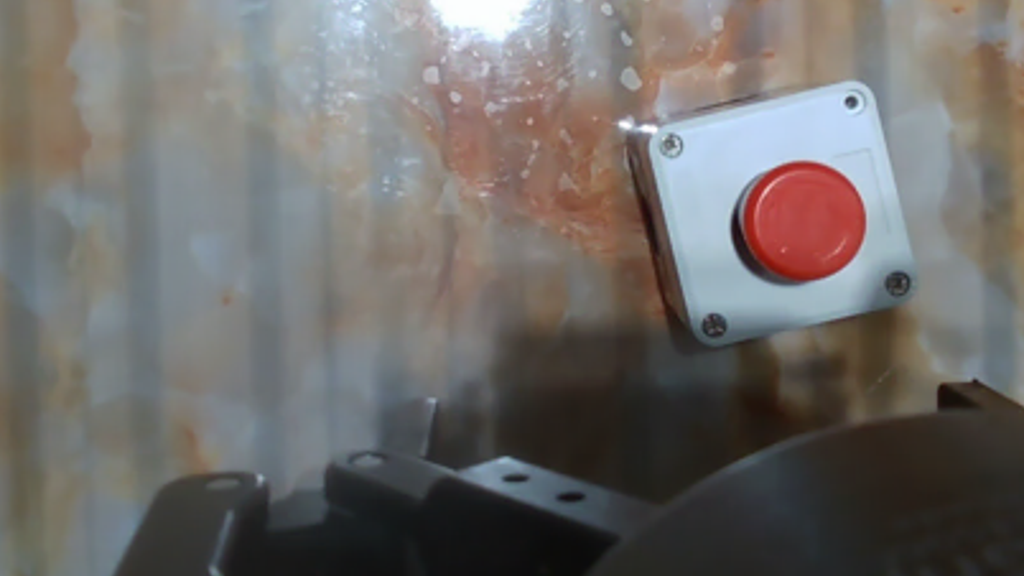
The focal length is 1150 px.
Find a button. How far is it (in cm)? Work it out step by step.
Location: (801, 205)
Endpoints: (742, 221), (864, 221)
Apparent size = 864 - 742 = 122 px
Real size ≈ 3.5 cm
Distance = focal length * real size / apparent size = 1150 * 3.5 / 122 = 33.0 cm
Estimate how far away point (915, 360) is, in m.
0.43
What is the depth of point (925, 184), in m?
0.43
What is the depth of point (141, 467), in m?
0.43
